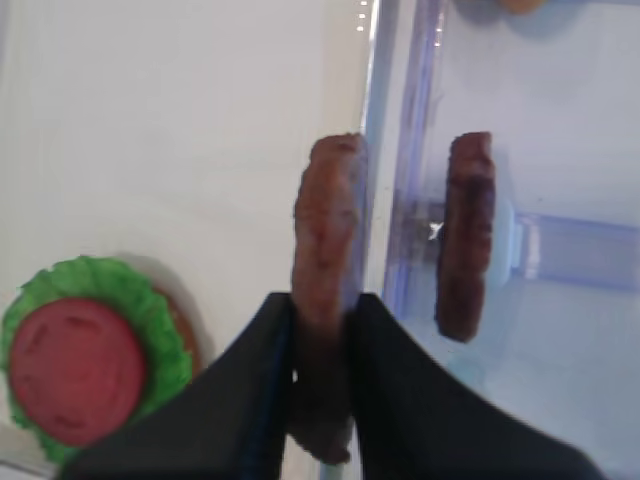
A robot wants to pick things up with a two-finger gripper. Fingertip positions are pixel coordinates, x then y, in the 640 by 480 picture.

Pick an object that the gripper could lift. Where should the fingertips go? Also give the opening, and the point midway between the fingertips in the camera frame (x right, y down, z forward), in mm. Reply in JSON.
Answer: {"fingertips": [[411, 229], [513, 237]], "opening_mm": 40, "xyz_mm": [56, 3, 199]}

